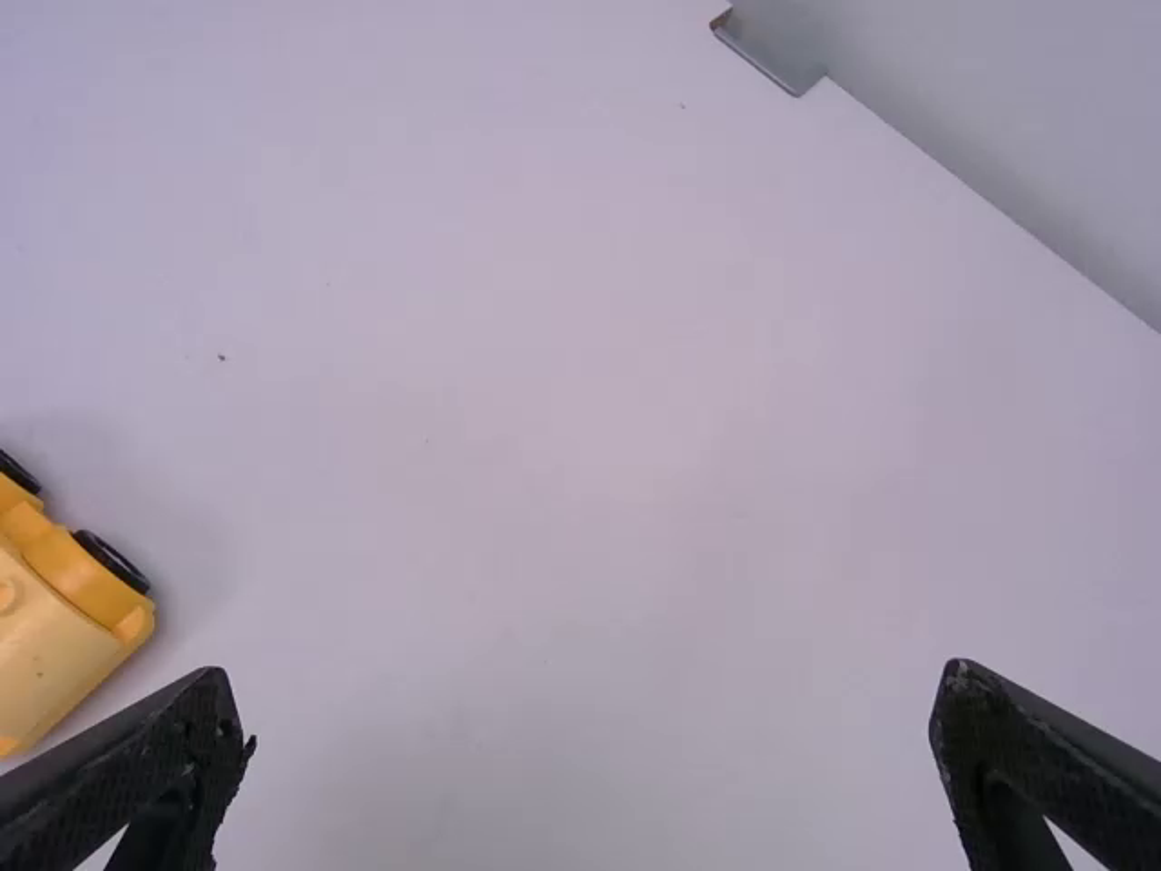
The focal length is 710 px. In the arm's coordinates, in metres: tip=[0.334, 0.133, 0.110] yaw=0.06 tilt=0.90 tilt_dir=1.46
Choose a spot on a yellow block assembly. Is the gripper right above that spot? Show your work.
Yellow block assembly: pixel (75, 603)
Spot straight below the gripper: (492, 741)
Gap right in the image: about -0.117 m
Gap up in the image: about 0.033 m
Image right, in the arm's axes = (cos(yaw), sin(yaw)) = (cos(0.06), sin(0.06)) = (0.998, 0.060)
Image up, in the arm's axes = (-sin(yaw), cos(yaw)) = (-0.060, 0.998)
Move = gap right * image right + gap up * image up = -0.117 * (0.998, 0.060) + 0.033 * (-0.060, 0.998) = (-0.119, 0.026) m
Target = tip + move = (0.334, 0.133) + (-0.119, 0.026) = (0.215, 0.159) m
Length of the move = sqrt((-0.119)^2 + 0.026^2) = 0.122 m
Lined up (within 0.02 m)? 0.122 >= 0.02, so no
